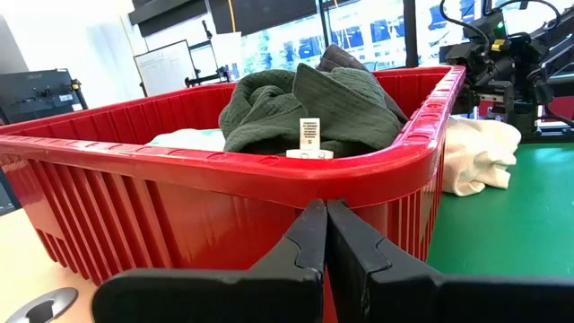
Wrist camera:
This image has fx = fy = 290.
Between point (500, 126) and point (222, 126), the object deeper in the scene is point (500, 126).
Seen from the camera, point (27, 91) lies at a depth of 236.8 cm.
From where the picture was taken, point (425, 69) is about 44.2 cm away.
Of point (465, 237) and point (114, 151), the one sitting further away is point (465, 237).
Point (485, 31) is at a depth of 52.8 cm.
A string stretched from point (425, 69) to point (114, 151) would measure 43.3 cm.
